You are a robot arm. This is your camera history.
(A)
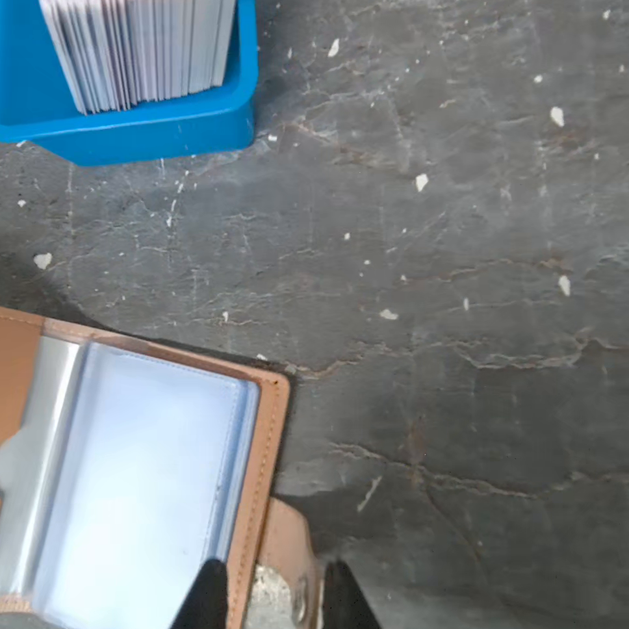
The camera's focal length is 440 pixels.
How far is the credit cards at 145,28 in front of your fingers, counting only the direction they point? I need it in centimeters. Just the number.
10.8
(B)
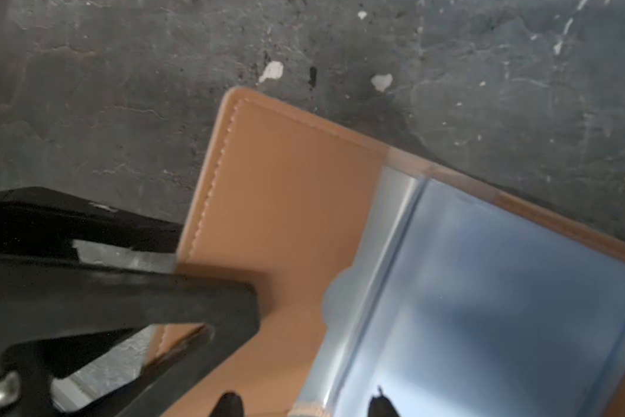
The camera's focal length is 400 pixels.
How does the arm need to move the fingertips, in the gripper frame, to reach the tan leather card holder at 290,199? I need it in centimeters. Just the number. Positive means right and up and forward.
[-0.7, 2.7, 5.0]
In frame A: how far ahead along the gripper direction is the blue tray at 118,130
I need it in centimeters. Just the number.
10.2
